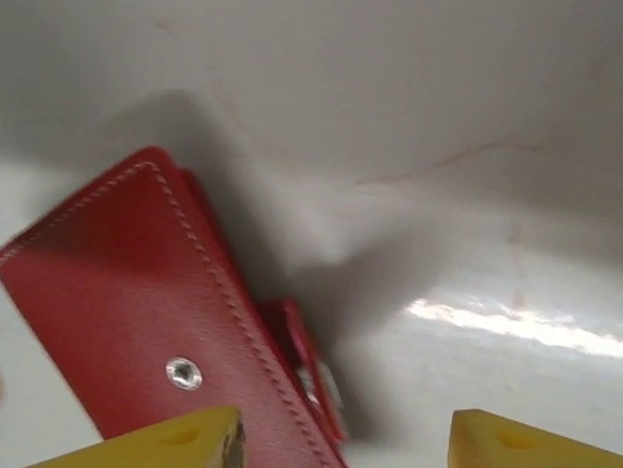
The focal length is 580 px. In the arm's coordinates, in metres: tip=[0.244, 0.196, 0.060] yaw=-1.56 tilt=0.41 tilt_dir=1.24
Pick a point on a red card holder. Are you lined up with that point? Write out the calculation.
Red card holder: at (123, 280)
Going straight down, the gripper lands at: (425, 308)
Offset right in the picture ≈ -0.072 m
Offset up in the picture ≈ 0.003 m
Picture right, in the arm's axes = (cos(yaw), sin(yaw)) = (cos(-1.56), sin(-1.56)) = (0.011, -1.000)
Picture up, in the arm's axes = (-sin(yaw), cos(yaw)) = (1.000, 0.011)
Move = offset right × picture right + offset up × picture up = -0.072 × (0.011, -1.000) + 0.003 × (1.000, 0.011) = (0.002, 0.072) m
Target = tip + move = (0.244, 0.196) + (0.002, 0.072) = (0.246, 0.268) m
Distance to move = √(0.002² + 0.072²) = 0.072 m
Lined up (within 0.02 m)? 0.072 ≥ 0.02, so no
